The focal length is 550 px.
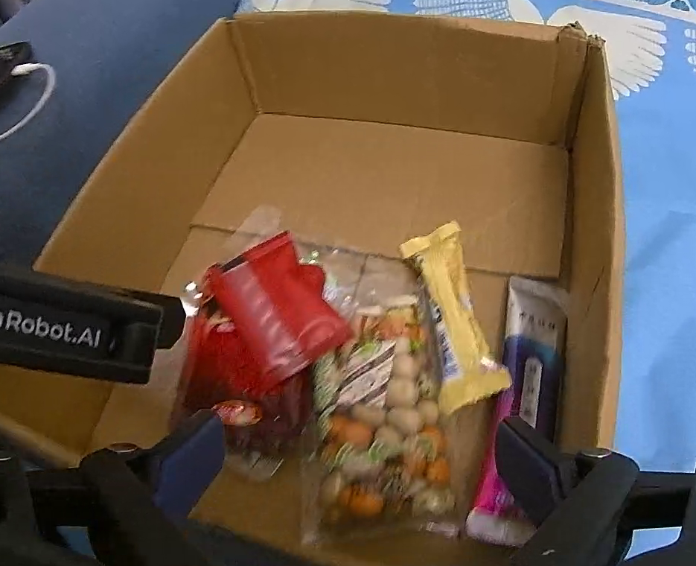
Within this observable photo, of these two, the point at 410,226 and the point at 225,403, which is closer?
the point at 225,403

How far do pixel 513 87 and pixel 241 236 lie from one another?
8.81 inches

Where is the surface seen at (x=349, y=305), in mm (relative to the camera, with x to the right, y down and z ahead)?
(1, 13, 322)

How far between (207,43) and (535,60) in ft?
0.782

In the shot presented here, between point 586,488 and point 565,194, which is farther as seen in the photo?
point 565,194

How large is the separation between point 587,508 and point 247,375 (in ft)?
0.810

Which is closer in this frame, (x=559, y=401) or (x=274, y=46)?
(x=559, y=401)

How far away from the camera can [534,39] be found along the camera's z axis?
0.336 metres

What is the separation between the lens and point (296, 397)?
296 millimetres

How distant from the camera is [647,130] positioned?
43.2 centimetres

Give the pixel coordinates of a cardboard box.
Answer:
(598,180)

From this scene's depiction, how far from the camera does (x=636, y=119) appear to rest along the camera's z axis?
0.441 meters

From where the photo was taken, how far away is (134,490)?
79 mm

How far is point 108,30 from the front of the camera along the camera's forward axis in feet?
1.430

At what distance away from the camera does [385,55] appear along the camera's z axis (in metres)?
0.389

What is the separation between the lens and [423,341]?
302mm

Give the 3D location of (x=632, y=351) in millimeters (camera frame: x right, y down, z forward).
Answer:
(180, 43, 319)

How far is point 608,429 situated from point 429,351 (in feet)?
0.435
